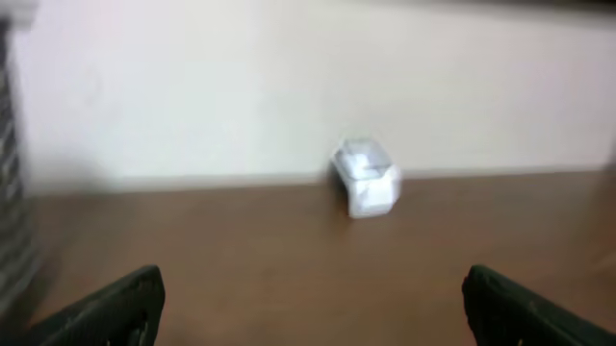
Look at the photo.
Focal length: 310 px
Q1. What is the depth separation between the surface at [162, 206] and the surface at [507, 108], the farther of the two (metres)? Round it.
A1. Approx. 0.19 m.

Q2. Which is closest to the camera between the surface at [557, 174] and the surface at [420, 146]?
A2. The surface at [420, 146].

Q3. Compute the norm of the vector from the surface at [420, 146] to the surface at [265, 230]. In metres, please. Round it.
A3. Approx. 0.41 m.

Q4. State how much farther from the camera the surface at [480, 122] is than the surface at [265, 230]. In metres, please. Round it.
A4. Approx. 0.23 m.

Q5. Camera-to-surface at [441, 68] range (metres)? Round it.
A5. Approx. 0.65 m.

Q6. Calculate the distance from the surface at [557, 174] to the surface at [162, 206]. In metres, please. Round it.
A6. Approx. 0.99 m.

